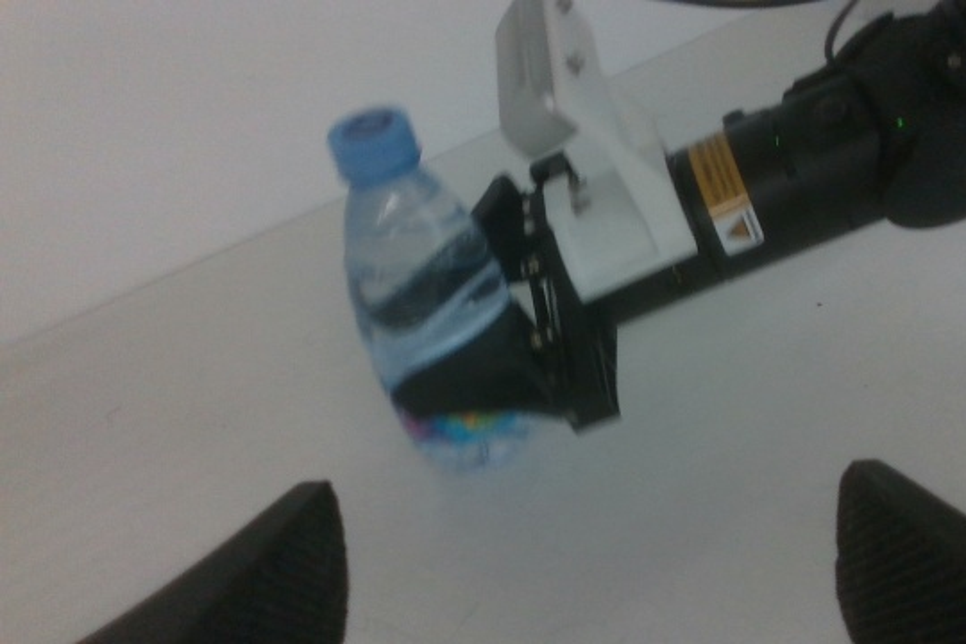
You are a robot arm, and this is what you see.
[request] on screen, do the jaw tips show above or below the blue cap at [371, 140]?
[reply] Below.
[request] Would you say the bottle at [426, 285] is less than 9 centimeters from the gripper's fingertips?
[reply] No.
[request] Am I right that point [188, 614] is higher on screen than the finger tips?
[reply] No.
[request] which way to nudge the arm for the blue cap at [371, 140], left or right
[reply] Left.
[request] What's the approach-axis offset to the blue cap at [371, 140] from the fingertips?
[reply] 18.6 centimeters.
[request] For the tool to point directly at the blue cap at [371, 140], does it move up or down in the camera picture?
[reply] Up.
